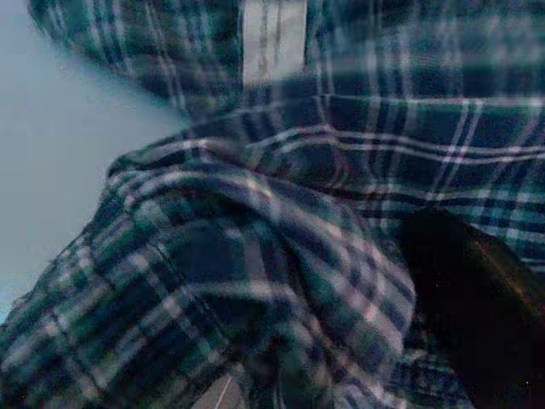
camera-to-surface at (259, 308) distance	63 millimeters.
true distance the surface at (437, 274) to the surface at (113, 284)	67 millimeters.
the surface at (113, 284) z-depth	62 millimeters.
relative depth the surface at (310, 20) wrt the surface at (327, 112)	24 millimeters.
range to the surface at (387, 301)	64 millimeters.
depth at the surface at (463, 265)	70 millimeters.
the surface at (437, 274) observed depth	77 millimeters.
